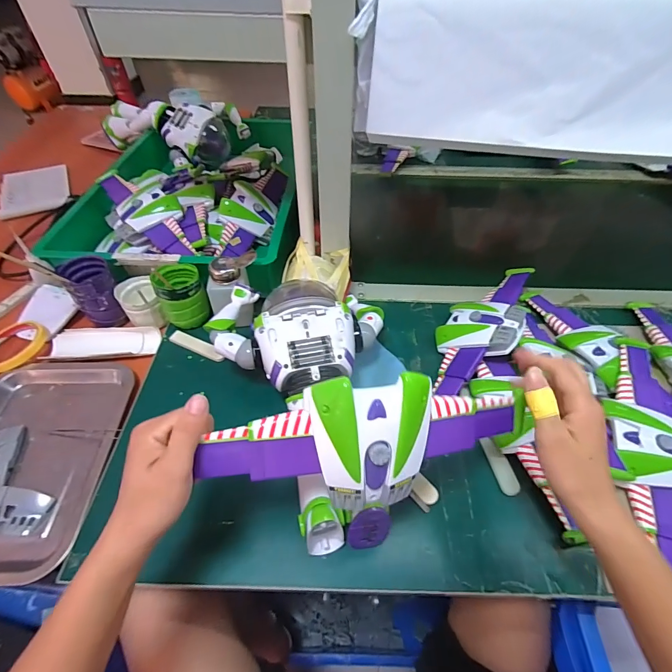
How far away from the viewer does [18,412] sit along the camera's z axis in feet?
1.54

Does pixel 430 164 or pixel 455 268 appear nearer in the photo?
pixel 430 164

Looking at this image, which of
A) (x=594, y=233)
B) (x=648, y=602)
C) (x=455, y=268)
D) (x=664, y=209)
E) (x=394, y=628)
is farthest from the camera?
(x=455, y=268)

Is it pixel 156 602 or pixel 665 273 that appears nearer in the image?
pixel 156 602

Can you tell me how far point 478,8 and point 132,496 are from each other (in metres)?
0.51

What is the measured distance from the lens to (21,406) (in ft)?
1.56

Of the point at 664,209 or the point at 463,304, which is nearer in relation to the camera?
the point at 463,304

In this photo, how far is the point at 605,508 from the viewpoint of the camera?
0.26 m

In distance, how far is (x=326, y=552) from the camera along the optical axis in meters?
0.36

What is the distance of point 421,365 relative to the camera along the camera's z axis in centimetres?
52.1

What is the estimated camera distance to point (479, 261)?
1.61 metres

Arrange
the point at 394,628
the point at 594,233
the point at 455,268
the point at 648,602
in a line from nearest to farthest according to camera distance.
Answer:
the point at 648,602 → the point at 394,628 → the point at 594,233 → the point at 455,268

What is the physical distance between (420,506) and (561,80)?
47.1 cm

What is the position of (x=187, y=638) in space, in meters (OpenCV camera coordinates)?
(-0.164, 0.335, 0.405)

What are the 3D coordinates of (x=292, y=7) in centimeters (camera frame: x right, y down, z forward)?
(-4.1, -30.9, 34.4)

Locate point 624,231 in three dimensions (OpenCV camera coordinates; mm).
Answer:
(919, -334, 1157)

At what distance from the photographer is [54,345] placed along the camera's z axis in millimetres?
534

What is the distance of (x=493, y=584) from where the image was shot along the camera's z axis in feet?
1.16

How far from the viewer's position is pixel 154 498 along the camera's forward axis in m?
0.24

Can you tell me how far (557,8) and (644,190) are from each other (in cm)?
96.9

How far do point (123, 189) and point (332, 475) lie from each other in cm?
64.4

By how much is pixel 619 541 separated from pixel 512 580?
0.14 meters

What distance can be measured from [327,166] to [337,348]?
22.1 centimetres
